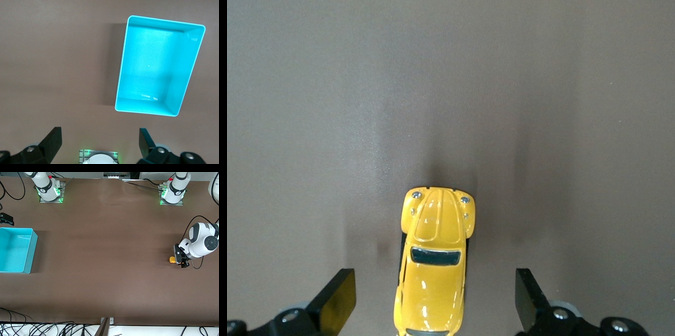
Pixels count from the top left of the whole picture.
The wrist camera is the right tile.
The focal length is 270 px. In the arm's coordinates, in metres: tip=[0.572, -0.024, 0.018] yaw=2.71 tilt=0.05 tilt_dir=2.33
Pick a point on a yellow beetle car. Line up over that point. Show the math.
Yellow beetle car: pixel (434, 263)
Going straight down, the gripper lands at: (436, 273)
Error right in the image ~ -0.001 m
Error up in the image ~ 0.011 m
Image right, in the arm's axes = (cos(yaw), sin(yaw)) = (cos(2.71), sin(2.71)) = (-0.908, 0.418)
Image up, in the arm's axes = (-sin(yaw), cos(yaw)) = (-0.418, -0.908)
Move = error right * image right + error up * image up = -0.001 * (-0.908, 0.418) + 0.011 * (-0.418, -0.908) = (-0.004, -0.010) m
Goal = tip + move = (0.572, -0.024) + (-0.004, -0.010) = (0.568, -0.034) m
Distance to move = sqrt((-0.004)**2 + (-0.010)**2) = 0.011 m
Lined up before moving (within 0.02 m)? 0.011 < 0.02, so yes
